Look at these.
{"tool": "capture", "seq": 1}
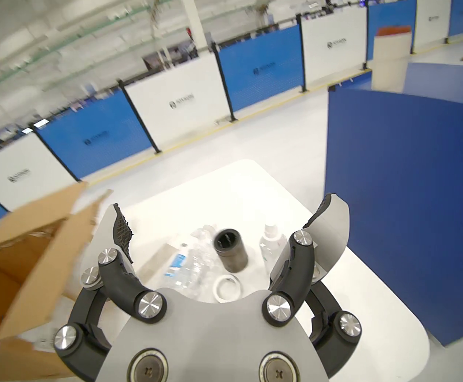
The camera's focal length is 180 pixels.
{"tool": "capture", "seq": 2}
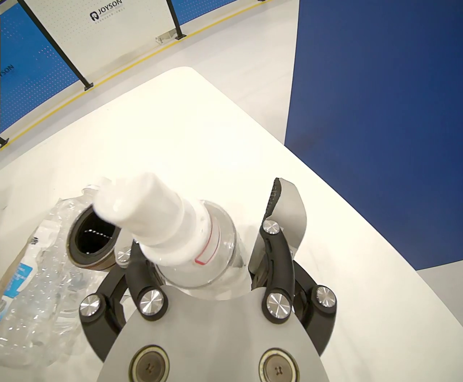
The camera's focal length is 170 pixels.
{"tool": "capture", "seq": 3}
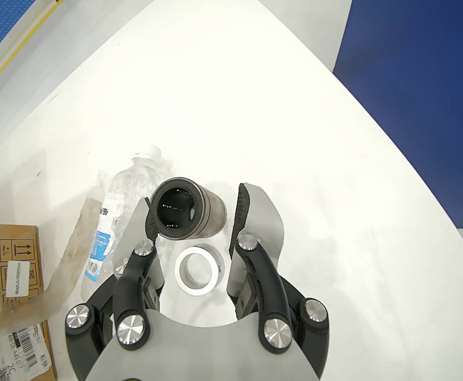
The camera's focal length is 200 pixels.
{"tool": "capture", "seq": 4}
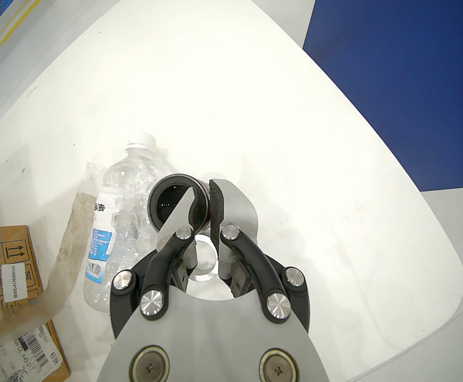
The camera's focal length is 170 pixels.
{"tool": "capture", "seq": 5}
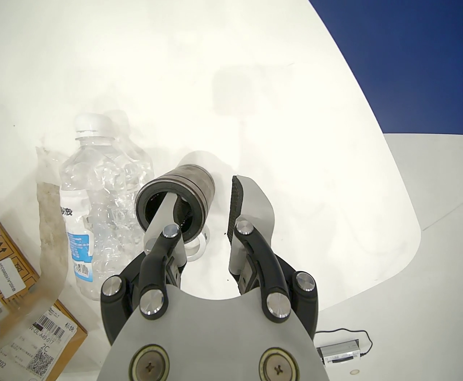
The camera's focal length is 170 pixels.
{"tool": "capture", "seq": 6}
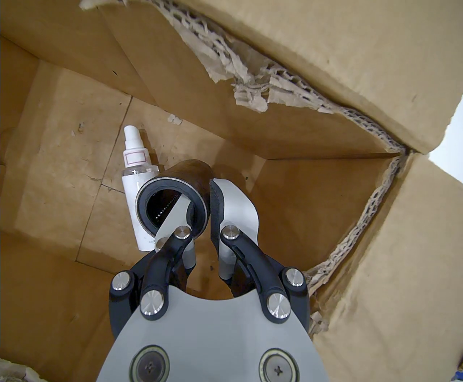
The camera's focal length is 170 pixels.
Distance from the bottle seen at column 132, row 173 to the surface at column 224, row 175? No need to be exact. 0.10 metres
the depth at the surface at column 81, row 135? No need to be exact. 0.20 metres
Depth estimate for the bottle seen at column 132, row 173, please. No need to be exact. 0.17 metres
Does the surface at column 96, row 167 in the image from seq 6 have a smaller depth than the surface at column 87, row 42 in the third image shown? yes
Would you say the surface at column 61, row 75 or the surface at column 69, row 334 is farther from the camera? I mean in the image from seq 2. the surface at column 61, row 75
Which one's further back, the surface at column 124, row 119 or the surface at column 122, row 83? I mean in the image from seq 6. the surface at column 124, row 119
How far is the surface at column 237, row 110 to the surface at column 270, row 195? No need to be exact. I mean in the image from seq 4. 0.11 metres
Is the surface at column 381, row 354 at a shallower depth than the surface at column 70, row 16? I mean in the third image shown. yes
